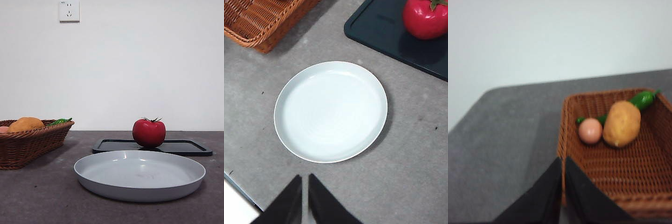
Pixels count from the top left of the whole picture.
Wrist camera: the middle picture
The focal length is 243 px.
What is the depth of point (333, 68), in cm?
43.3
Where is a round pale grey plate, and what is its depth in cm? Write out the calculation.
Location: (330, 110)
Endpoints: (274, 112), (387, 112)
Size in pixels = 387 − 274 = 113 px
Actual size ≈ 18.6 cm
Depth = focal length × actual size ÷ size in pixels = 243 × 18.6 ÷ 113 = 40.0 cm
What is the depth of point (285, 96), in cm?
43.7
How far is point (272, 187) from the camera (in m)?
0.384
